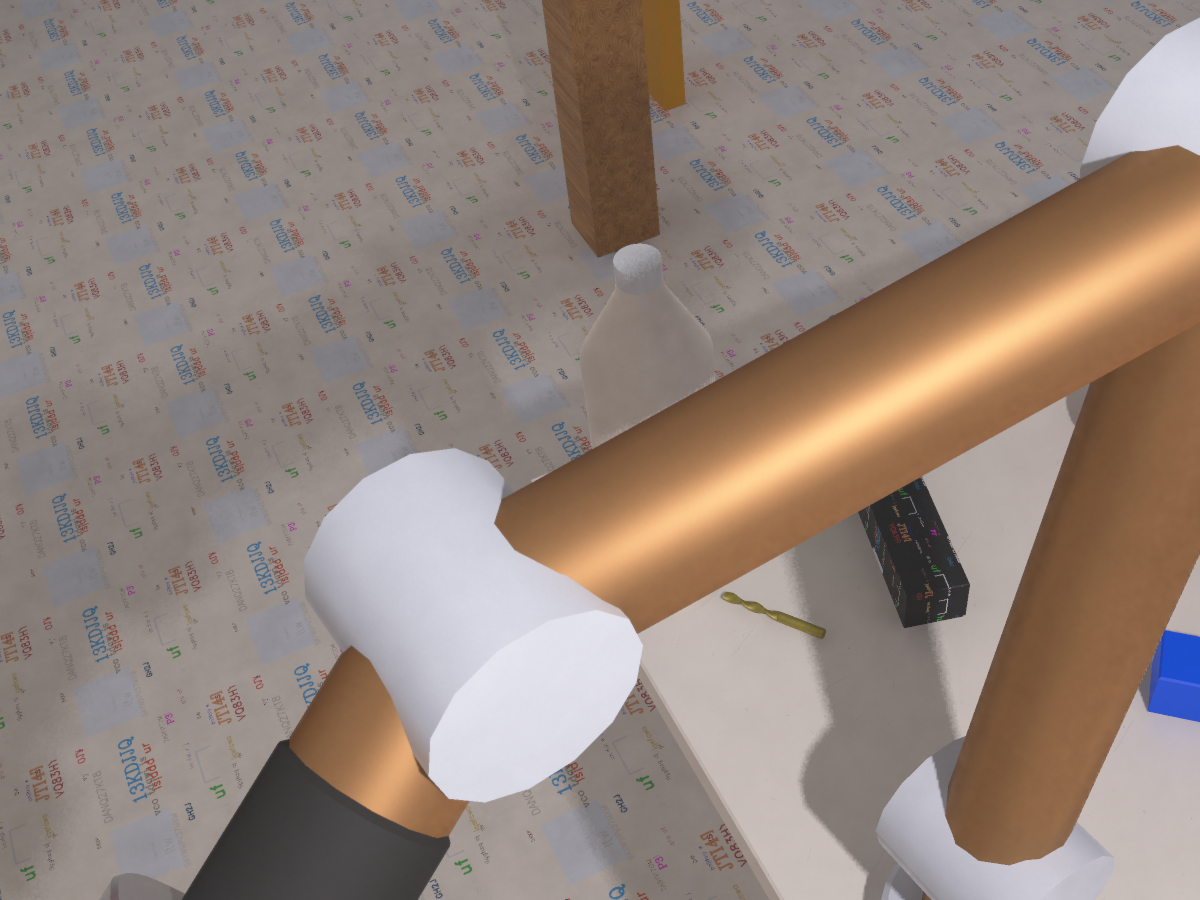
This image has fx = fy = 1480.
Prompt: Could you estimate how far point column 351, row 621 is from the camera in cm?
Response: 52.2

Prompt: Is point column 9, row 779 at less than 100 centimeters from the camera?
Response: No.

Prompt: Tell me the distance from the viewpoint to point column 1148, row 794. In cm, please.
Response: 97.2

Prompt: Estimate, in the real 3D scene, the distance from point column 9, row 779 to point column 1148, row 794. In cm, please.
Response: 148.8

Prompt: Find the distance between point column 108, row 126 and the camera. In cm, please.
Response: 294.9

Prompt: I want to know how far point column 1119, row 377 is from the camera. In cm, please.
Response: 59.5

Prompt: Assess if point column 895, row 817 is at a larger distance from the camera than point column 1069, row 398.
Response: No.

